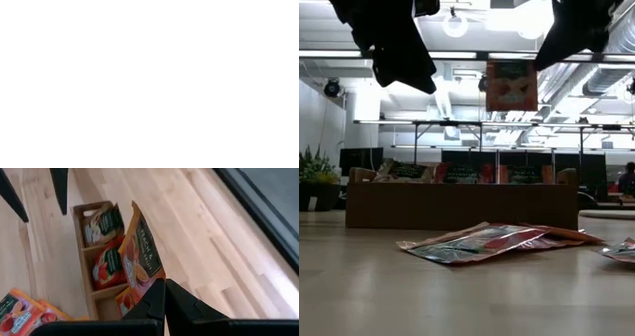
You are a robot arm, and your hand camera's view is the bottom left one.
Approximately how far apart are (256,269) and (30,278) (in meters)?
0.446

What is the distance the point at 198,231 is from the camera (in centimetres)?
38.4

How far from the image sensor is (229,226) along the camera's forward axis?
400 mm

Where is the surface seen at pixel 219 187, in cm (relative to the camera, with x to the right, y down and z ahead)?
(19.3, -17.7, 46.0)

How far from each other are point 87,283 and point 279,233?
0.433 m

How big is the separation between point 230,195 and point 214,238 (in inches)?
6.17

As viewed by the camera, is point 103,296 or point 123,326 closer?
point 123,326

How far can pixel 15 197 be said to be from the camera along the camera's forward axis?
6.19 inches

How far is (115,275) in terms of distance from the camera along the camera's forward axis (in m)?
0.258

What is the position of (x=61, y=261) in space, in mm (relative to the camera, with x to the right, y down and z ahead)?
(-167, 17, 319)

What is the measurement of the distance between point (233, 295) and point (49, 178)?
19.36 inches

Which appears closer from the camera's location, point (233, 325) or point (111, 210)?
point (233, 325)

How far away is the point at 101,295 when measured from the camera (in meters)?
0.264

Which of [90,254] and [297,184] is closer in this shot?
[90,254]

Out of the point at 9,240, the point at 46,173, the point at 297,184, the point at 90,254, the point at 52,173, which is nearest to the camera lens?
the point at 52,173

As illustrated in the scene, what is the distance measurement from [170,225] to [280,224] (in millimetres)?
274

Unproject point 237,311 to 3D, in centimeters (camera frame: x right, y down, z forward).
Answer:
(16.6, 11.2, 31.0)

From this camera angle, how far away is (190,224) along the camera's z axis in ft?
1.281

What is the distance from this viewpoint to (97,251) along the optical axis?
0.952ft

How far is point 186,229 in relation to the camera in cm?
38.4

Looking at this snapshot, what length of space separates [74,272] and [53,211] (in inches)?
6.07

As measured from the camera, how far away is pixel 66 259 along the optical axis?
32.1cm

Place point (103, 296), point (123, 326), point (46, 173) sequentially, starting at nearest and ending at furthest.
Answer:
point (123, 326) → point (103, 296) → point (46, 173)
